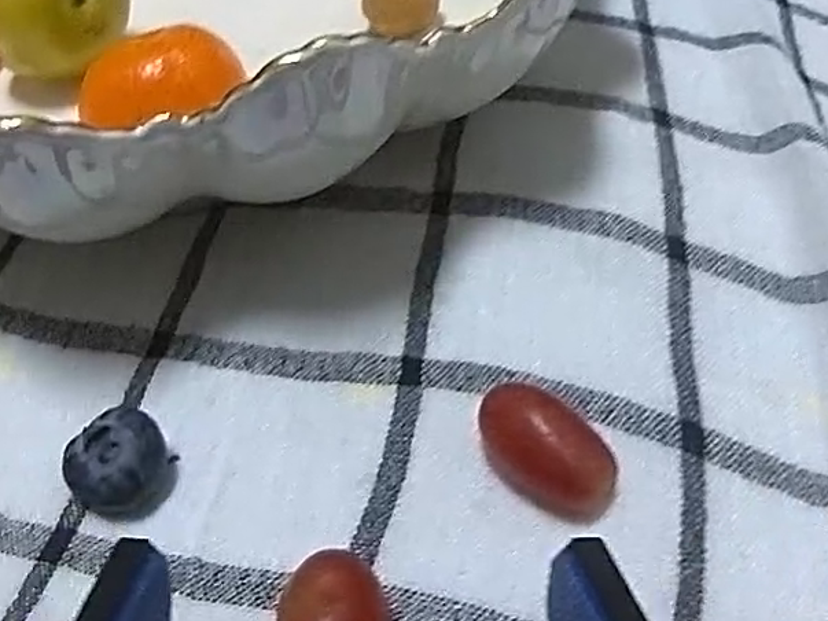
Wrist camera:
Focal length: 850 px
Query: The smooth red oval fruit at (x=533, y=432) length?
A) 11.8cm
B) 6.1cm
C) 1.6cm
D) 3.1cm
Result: D)
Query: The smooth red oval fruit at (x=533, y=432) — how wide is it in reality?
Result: 1.9cm
